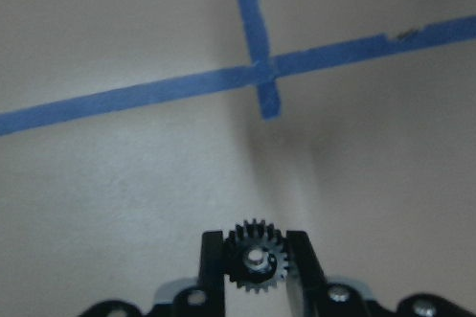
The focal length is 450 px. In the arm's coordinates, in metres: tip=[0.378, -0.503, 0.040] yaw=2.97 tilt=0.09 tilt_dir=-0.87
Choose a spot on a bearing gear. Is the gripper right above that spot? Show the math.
Bearing gear: at (254, 247)
Going straight down, the gripper lands at: (254, 258)
Offset right in the image ≈ 0.000 m
Offset up in the image ≈ 0.011 m
Image right, in the arm's axes = (cos(yaw), sin(yaw)) = (cos(2.97), sin(2.97)) = (-0.985, 0.171)
Image up, in the arm's axes = (-sin(yaw), cos(yaw)) = (-0.171, -0.985)
Move = offset right × image right + offset up × image up = 0.000 × (-0.985, 0.171) + 0.011 × (-0.171, -0.985) = (-0.002, -0.011) m
Target = tip + move = (0.378, -0.503) + (-0.002, -0.011) = (0.376, -0.514) m
Distance to move = √((-0.002)² + (-0.011)²) = 0.011 m
Lined up (within 0.02 m)? 0.011 < 0.02, so yes
